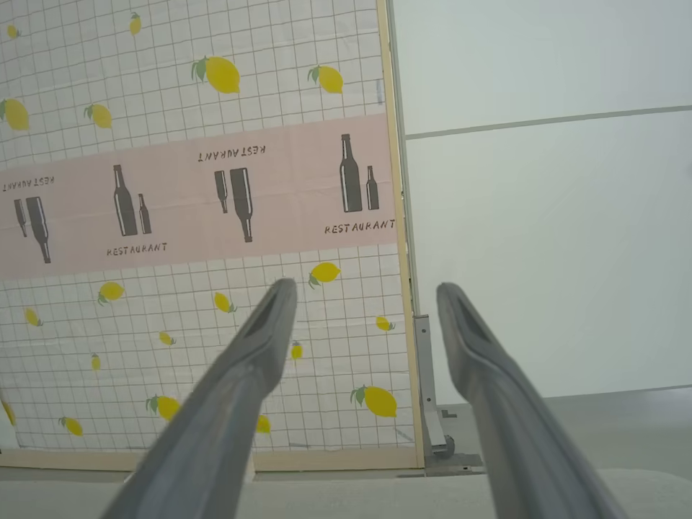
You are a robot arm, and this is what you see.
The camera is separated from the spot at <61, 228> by 0.976 m.
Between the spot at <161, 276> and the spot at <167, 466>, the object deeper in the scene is the spot at <161, 276>.
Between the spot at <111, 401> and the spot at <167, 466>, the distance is 1.255 m.
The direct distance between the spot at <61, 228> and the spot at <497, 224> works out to 1.221 m.
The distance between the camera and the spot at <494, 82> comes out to 0.958 m.
